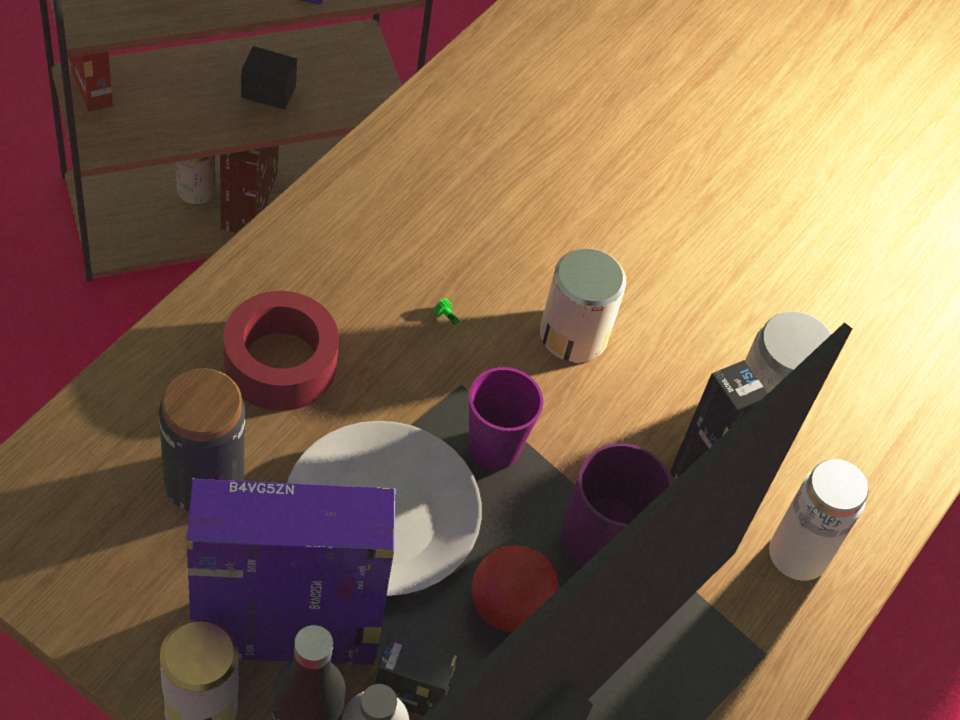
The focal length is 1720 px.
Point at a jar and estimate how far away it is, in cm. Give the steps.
Position in the image: (819, 519)
Endpoints: (791, 502), (846, 536)
Size in pixels = sqrt((846 - 791)**2 + (536 - 502)**2) = 65 px
Physical size ~ 6.0 cm
Depth = focal length * physical size / size in pixels = 1720 * 6.0 / 65 = 158.8 cm
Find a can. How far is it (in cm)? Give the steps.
Position in the image: (199, 672)
Endpoints: (161, 669), (237, 669)
Size in pixels = 237 - 161 = 76 px
Physical size ~ 6.3 cm
Depth = focal length * physical size / size in pixels = 1720 * 6.3 / 76 = 142.6 cm
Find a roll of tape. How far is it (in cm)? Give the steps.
Position in the image: (286, 320)
Endpoints: (281, 291), (281, 410)
Size in pixels = 410 - 291 = 119 px
Physical size ~ 12.5 cm
Depth = focal length * physical size / size in pixels = 1720 * 12.5 / 119 = 180.7 cm
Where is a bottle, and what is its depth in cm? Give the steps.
Position in the image: (309, 680)
Endpoints: (278, 672), (339, 672)
Size in pixels = 339 - 278 = 61 px
Physical size ~ 5.1 cm
Depth = focal length * physical size / size in pixels = 1720 * 5.1 / 61 = 143.8 cm
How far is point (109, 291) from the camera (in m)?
2.890
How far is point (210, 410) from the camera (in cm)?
156.0
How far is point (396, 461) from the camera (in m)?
1.719
